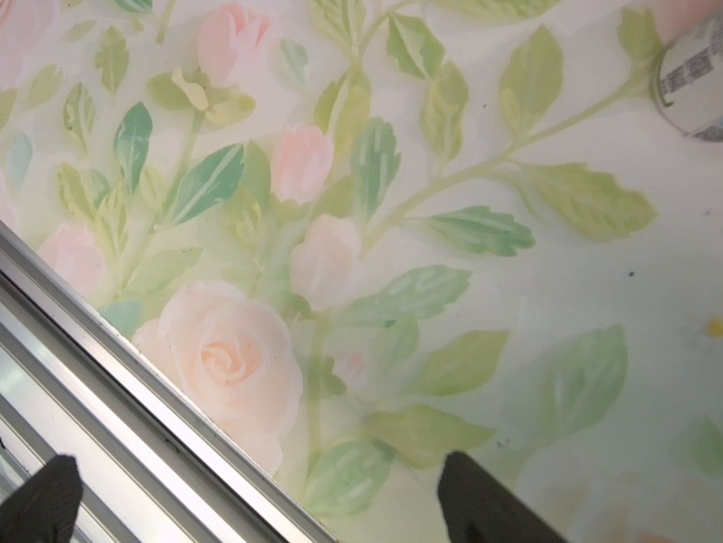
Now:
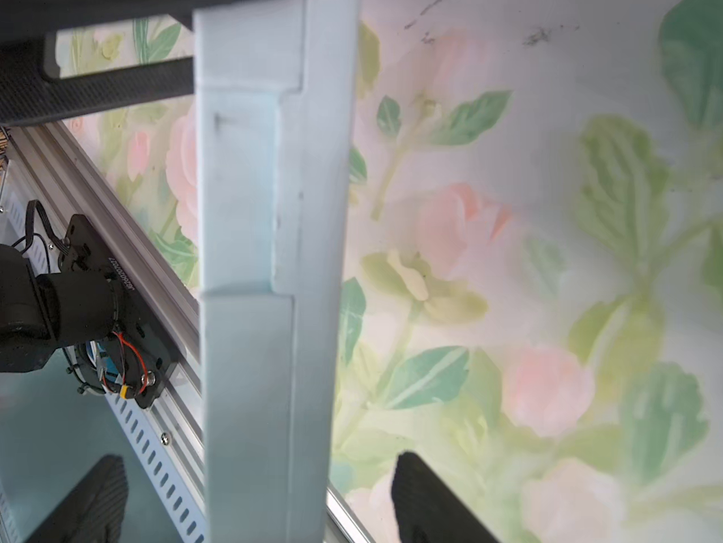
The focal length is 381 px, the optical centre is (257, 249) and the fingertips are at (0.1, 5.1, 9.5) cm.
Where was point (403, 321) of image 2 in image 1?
[187, 134]
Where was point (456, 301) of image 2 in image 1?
[231, 104]
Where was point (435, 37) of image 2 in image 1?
out of view
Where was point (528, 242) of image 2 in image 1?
[283, 44]
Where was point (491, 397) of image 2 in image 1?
[263, 182]
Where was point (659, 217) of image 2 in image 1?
[361, 13]
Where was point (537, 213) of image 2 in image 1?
[287, 21]
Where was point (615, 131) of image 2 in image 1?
out of view
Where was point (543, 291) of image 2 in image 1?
[295, 82]
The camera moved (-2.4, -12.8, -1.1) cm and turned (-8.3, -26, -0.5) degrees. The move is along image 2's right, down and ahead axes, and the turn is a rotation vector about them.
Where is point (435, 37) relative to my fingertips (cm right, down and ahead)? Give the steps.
Match in image 1: out of view, so can't triangulate
Depth by eye ≈ 19.5 cm
Right of the camera ≈ 9.1 cm
Down from the camera ≈ -10.1 cm
From the fingertips = (right, down, depth) − fingertips = (9.1, -10.1, 19.5) − (0.1, 5.1, 9.5) = (9.0, -15.2, 10.0) cm
Would closing now pinch that exact spot? no
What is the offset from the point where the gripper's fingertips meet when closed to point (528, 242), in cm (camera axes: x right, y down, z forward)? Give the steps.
Match in image 1: (283, 44)
Lens distortion: small
With the camera's turn undone = (283, 44) rotated by (8.3, 26, 0.5) degrees = (494, -76)
Parallax in y = -76 − 242 = -318 px
Pixels from centre = -76 − 249 = -325 px
Depth = (focal length × move down − pixels from centre × move ahead) / parallax = (381 × (-12.8) − (-325) × (-1.1)) / (-318) = (-4876.8 − 357.5) / (-318) = -5234.3 / (-318) = 16.5 cm
Right of the camera = (x − centre x) × depth / focal length = (528 − 257) × 16.5 / 381 = 11.7 cm
Down from the camera = (y − centre y) × depth / focal length = (242 − 249) × 16.5 / 381 = -0.3 cm
From the fingertips = (right, down, depth) − fingertips = (11.7, -0.3, 16.5) − (0.1, 5.1, 9.5) = (11.6, -5.4, 7.0) cm
Would closing now pinch that exact spot? no
